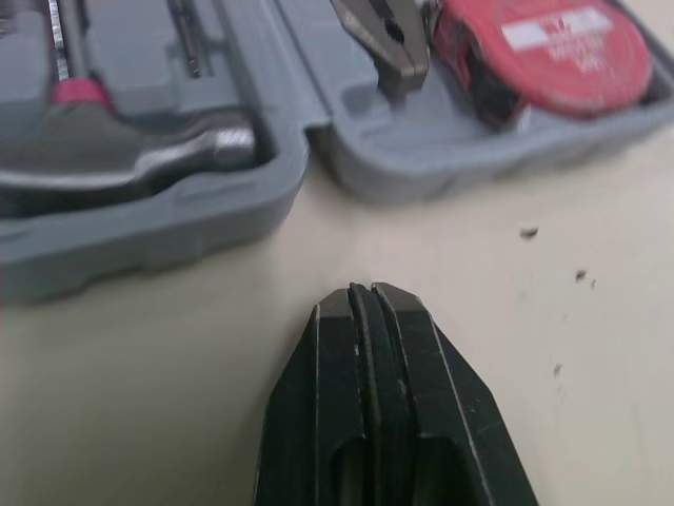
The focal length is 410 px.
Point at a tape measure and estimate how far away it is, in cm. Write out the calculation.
Pixel: (572, 58)
Edges: (444, 62), (650, 62)
Apparent span = 650 - 444 = 206 px
Physical span ≈ 5.9 cm
Depth = focal length × physical span / apparent span = 410 × 5.9 / 206 = 11.7 cm
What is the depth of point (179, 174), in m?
0.09
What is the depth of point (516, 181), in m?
0.12
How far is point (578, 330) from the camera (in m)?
0.11
